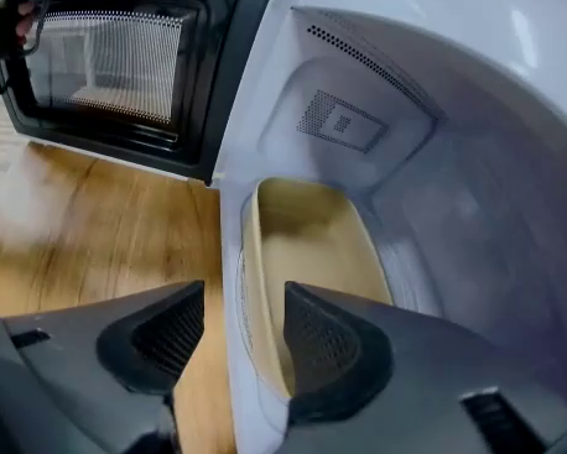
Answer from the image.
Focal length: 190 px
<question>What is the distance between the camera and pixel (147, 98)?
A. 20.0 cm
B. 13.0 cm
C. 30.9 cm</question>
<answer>B. 13.0 cm</answer>
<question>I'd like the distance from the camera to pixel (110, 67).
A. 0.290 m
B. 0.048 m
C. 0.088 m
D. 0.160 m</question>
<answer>C. 0.088 m</answer>
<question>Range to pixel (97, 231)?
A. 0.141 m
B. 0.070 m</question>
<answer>A. 0.141 m</answer>
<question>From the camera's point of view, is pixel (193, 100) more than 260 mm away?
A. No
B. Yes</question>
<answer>A. No</answer>
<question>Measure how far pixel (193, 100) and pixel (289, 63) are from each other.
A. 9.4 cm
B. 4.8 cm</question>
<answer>A. 9.4 cm</answer>
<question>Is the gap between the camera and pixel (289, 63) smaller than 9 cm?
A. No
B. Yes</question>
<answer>A. No</answer>
